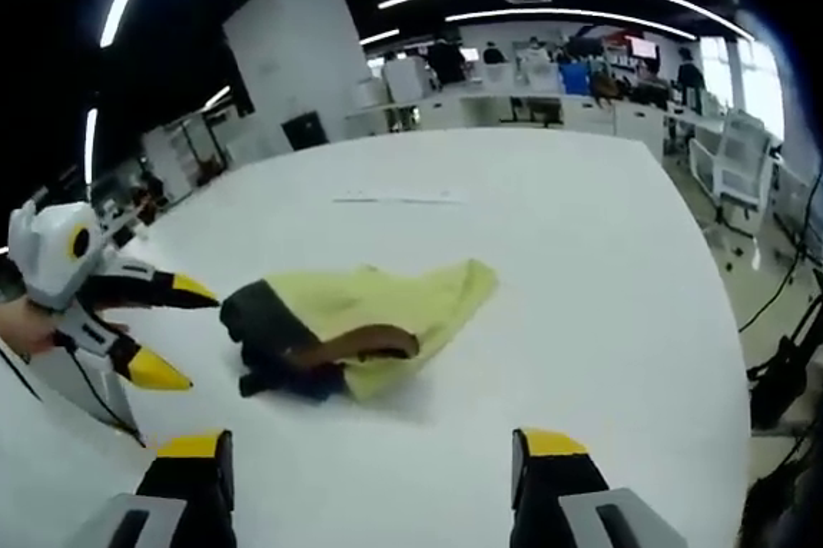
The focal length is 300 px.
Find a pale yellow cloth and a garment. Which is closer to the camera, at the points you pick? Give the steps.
Pale yellow cloth: pixel (434, 304), depth ≈ 30.7 cm
Garment: pixel (284, 315), depth ≈ 26.4 cm
Compare the depths: 26.4 < 30.7
Answer: garment
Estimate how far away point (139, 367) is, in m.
0.169
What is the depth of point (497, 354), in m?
0.250
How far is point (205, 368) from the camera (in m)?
0.350
